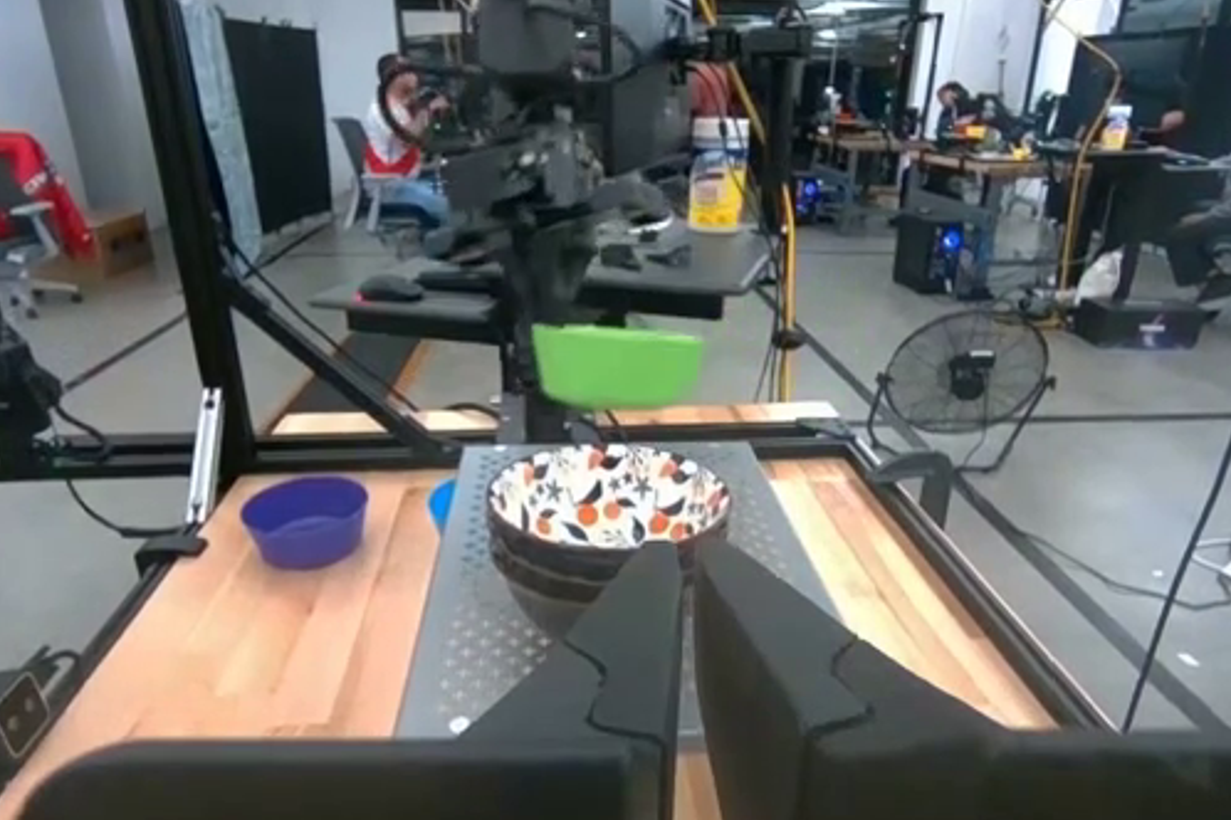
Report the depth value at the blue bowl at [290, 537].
727 millimetres

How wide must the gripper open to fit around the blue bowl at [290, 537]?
118 millimetres

